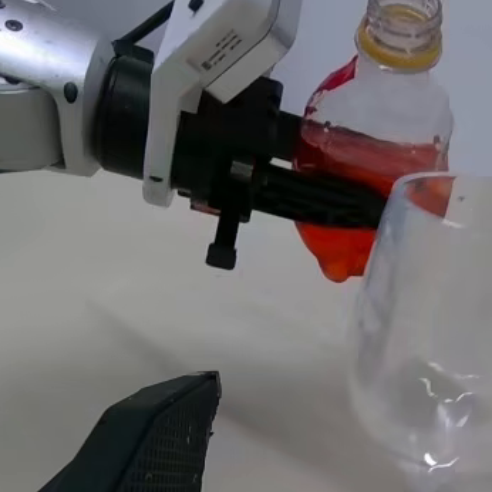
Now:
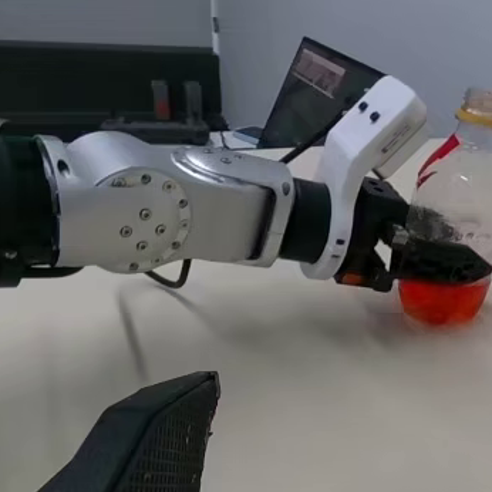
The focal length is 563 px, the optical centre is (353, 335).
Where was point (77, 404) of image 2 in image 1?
out of view
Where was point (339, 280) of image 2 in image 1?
moved
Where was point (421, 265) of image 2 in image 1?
moved
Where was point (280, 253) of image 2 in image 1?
moved
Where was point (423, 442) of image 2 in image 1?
hidden
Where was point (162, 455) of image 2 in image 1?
on the gripper
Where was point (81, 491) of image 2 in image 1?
on the gripper
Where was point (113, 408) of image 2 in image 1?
on the gripper
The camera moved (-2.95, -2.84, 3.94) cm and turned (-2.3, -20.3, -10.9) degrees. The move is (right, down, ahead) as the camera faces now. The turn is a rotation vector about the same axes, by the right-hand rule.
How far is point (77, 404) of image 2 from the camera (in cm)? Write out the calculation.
Same point in image 1: out of view, so can't triangulate
Depth by eye ≈ 30.8 cm
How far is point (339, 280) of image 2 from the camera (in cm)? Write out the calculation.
Same point in image 1: it moved, so can't triangulate
Depth by eye ≈ 34.9 cm
